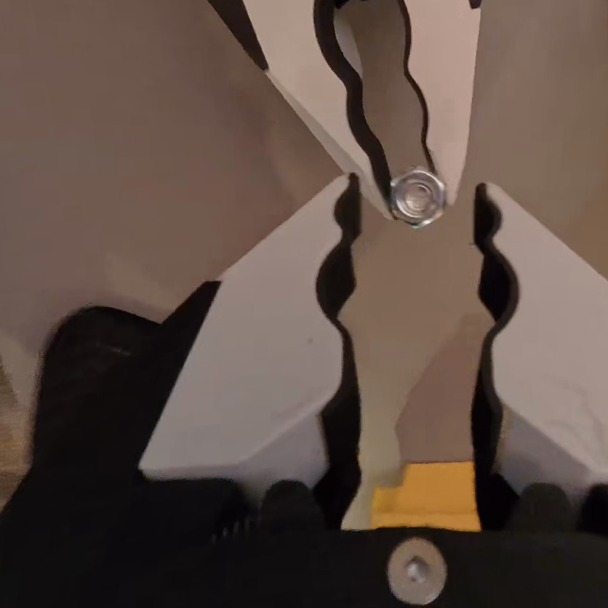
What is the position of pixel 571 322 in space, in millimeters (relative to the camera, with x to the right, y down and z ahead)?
(47, 3, 78)

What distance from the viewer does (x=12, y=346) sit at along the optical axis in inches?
17.35

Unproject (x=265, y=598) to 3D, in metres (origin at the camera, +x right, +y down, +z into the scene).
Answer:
(-0.002, 0.028, 0.054)

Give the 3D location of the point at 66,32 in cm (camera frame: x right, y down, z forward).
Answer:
(-13.7, -16.7, 31.7)

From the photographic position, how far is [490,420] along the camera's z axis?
0.233 feet

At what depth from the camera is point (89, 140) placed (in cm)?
34.4

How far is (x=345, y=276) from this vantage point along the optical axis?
10.9 cm

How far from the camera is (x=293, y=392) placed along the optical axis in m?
0.078

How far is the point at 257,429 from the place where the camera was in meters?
0.074

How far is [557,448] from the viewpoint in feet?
0.205

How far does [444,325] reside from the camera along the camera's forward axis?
32.6 cm

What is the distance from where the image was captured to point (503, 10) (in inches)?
9.11
